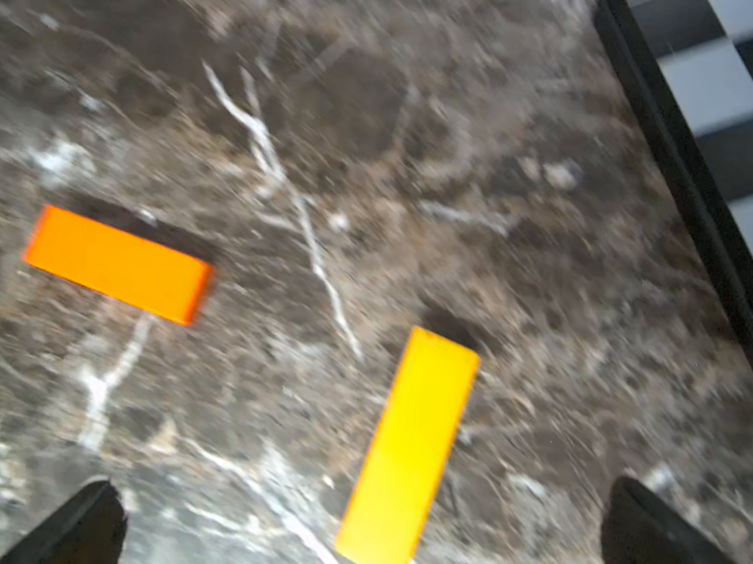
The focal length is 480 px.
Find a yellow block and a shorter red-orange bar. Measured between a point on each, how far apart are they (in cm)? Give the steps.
Yellow block: at (419, 426), depth ≈ 20.0 cm
Shorter red-orange bar: at (102, 258), depth ≈ 23.1 cm
Gap across the image ≈ 16.2 cm
Depth gap = 23.1 − 20.0 = 3.1 cm
Distance = √(gap across the image² + depth gap²) = √(16.2² + 3.1²) = 16.5 cm
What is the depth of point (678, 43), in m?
0.208
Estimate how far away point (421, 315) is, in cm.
22.4
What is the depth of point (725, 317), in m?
0.210
